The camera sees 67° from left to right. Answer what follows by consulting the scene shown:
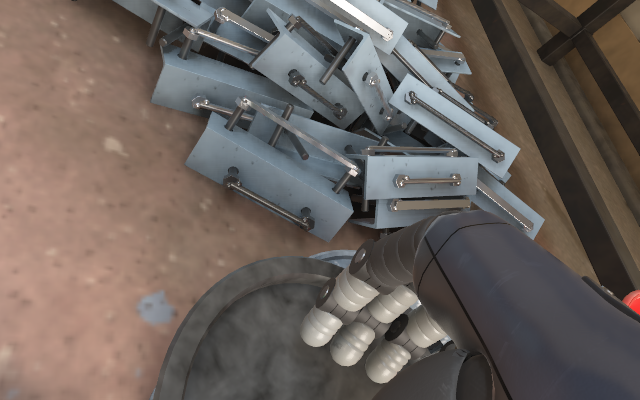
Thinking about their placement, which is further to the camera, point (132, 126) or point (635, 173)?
point (635, 173)

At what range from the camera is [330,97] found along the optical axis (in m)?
0.487

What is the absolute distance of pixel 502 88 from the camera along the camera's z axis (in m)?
0.944

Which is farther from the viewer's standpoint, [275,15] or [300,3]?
[300,3]

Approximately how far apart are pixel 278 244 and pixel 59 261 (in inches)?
6.79

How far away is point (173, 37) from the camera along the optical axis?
1.364 ft

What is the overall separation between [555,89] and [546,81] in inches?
1.25

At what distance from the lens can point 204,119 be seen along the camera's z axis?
0.449 m

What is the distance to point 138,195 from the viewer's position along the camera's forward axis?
0.369m

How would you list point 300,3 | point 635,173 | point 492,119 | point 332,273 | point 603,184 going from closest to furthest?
point 332,273, point 300,3, point 492,119, point 603,184, point 635,173

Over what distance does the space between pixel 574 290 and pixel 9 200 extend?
0.334m

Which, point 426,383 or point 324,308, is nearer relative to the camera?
point 426,383

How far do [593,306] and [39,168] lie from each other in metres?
0.350

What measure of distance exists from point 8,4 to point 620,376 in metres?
0.471

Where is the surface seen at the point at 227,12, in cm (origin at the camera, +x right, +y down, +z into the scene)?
(-8.6, -17.4, 44.8)

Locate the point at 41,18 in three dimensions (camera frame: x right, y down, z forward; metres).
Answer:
(-0.231, -0.150, 0.401)

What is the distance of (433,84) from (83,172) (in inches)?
15.86

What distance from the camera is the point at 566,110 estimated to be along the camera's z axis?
1.111 m

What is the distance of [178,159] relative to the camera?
1.340 feet

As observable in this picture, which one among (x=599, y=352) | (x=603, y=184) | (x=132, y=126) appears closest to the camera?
(x=599, y=352)

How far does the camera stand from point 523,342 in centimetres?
8.5

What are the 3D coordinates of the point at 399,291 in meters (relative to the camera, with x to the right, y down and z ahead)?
(0.032, 0.036, 0.192)

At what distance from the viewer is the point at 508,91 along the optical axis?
0.954m
